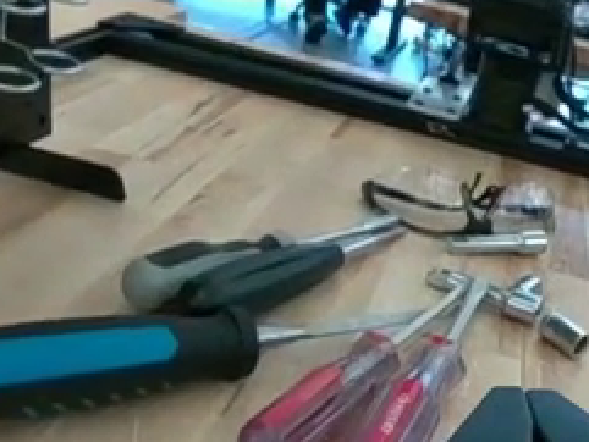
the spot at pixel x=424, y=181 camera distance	24.6 in
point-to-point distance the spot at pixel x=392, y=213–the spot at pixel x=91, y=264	8.1 in
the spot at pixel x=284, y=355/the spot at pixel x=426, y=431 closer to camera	the spot at pixel x=426, y=431
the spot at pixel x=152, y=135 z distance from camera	25.1 in
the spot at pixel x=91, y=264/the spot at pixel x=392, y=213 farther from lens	the spot at pixel x=392, y=213
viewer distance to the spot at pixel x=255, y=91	30.6 in
